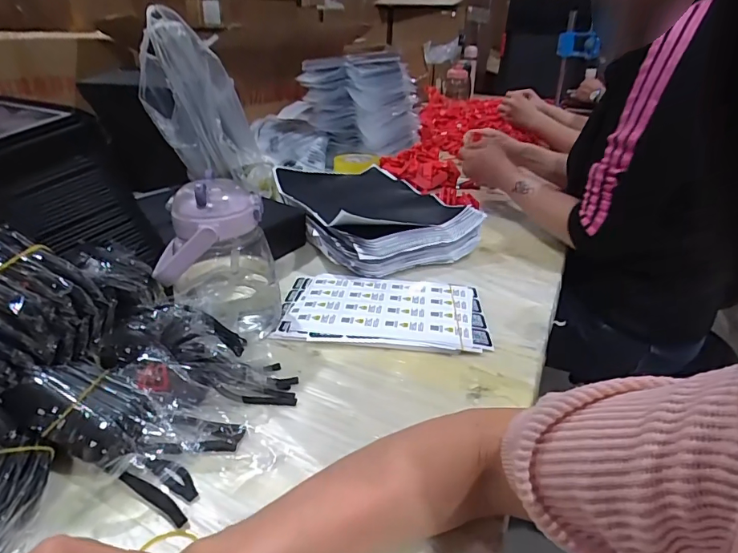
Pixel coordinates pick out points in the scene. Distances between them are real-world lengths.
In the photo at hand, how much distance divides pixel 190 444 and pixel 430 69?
5.594 ft

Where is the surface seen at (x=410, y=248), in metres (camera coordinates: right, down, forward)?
(0.060, -0.041, 0.669)

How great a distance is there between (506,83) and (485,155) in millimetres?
1864

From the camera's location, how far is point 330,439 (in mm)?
407

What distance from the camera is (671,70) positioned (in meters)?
0.557

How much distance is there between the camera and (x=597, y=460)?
244mm

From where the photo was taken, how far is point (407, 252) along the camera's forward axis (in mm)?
668

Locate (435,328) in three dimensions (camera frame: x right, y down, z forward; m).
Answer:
(0.078, 0.061, 0.538)

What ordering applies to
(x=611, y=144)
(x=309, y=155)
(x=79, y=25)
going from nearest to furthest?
(x=611, y=144)
(x=309, y=155)
(x=79, y=25)

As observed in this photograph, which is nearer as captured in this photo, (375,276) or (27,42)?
(375,276)

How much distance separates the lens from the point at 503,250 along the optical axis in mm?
748

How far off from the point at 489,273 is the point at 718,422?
1.563ft

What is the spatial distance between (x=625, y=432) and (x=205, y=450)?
0.316 meters

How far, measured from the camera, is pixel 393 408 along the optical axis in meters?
0.440

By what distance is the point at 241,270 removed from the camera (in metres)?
0.566

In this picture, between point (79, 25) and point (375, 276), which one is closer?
point (375, 276)

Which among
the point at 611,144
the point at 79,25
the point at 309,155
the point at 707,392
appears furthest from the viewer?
the point at 79,25

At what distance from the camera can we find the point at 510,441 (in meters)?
0.300

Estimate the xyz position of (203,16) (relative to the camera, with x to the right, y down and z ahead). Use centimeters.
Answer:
(-75.5, -118.6, 209.2)

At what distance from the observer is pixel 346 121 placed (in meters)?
1.103

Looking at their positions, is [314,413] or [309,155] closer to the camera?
[314,413]

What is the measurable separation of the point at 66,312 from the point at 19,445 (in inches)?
4.09

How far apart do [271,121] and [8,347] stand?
1.027 m
